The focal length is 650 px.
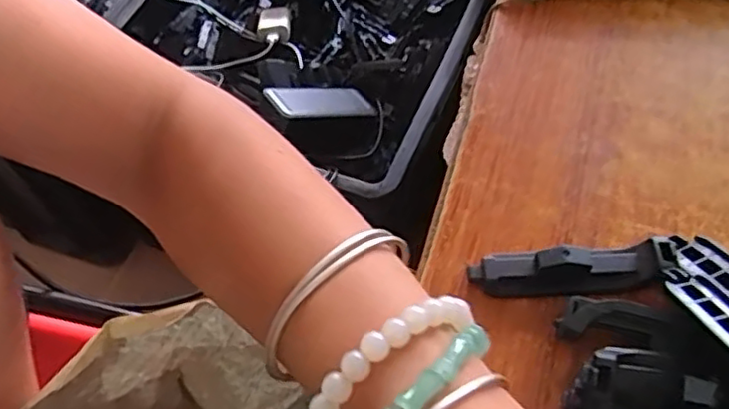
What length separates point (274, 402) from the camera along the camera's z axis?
331 mm

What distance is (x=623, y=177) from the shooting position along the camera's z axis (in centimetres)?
28.6

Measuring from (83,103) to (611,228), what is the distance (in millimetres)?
208

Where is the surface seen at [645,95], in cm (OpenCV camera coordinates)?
(13.4, -5.2, 31.0)

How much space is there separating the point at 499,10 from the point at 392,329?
0.232 m

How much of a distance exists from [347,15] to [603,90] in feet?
1.948

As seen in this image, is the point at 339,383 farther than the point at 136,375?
No

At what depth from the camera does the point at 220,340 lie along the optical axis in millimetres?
295

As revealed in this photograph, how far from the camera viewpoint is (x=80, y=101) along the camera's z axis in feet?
0.699

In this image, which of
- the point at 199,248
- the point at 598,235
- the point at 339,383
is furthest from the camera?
the point at 598,235

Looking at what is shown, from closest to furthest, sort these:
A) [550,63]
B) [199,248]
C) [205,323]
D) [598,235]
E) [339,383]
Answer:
[339,383] → [199,248] → [598,235] → [205,323] → [550,63]

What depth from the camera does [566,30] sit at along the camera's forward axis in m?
0.336

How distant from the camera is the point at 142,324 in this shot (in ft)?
0.908

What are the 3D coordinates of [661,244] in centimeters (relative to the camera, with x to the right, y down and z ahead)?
(11.3, 1.5, 24.7)

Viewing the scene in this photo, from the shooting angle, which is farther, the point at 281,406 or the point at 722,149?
the point at 281,406

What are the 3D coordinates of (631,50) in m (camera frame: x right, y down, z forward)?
(0.135, -0.078, 0.327)

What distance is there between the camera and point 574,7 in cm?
34.6

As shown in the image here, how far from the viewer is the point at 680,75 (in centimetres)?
31.9

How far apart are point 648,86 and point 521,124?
67mm

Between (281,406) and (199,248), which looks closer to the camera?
(199,248)

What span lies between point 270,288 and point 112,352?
0.420 ft

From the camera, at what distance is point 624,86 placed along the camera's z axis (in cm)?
31.3

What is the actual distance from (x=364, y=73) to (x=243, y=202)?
2.011 feet
